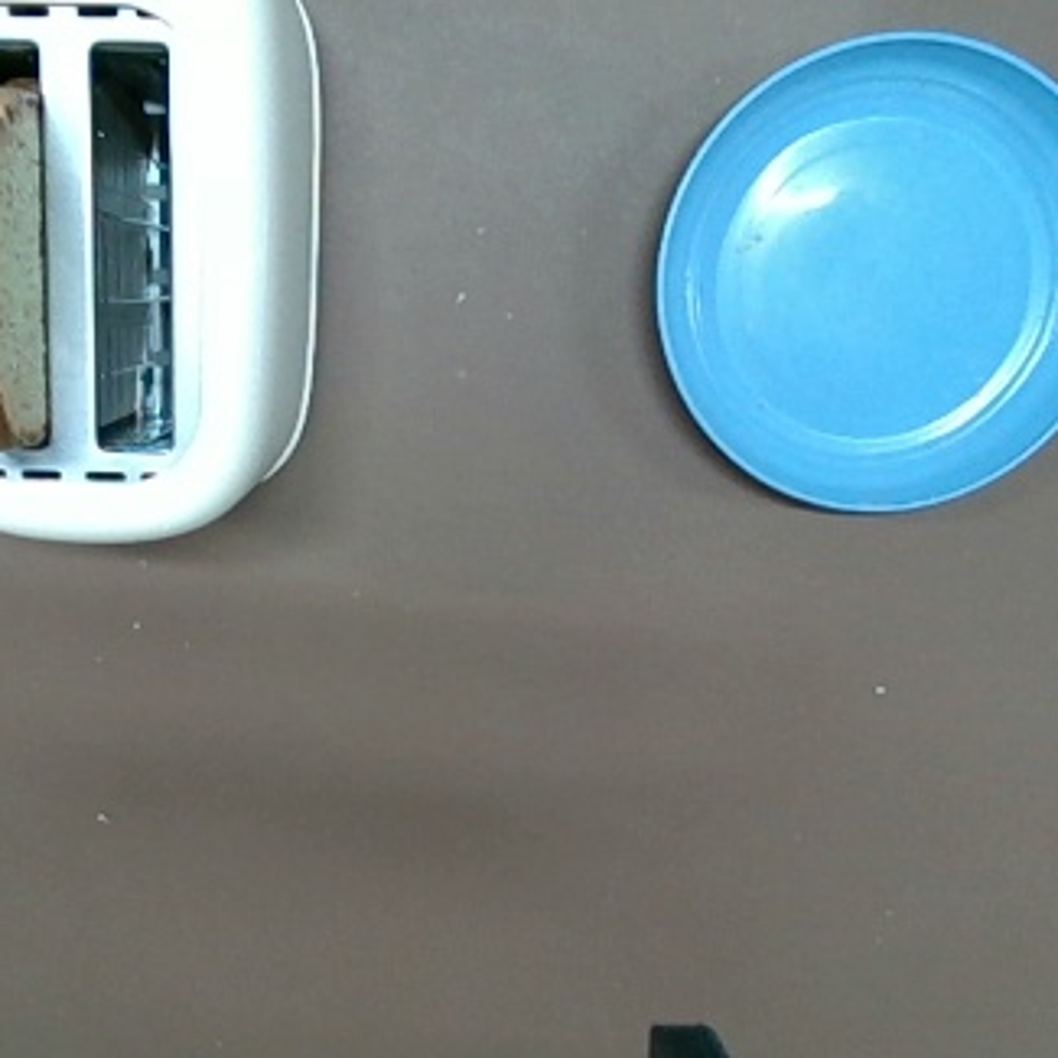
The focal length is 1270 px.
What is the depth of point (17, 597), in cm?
59.7
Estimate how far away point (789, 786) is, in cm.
60.3
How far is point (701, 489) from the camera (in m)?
0.573
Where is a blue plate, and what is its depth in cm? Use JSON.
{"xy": [896, 239], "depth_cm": 54.0}
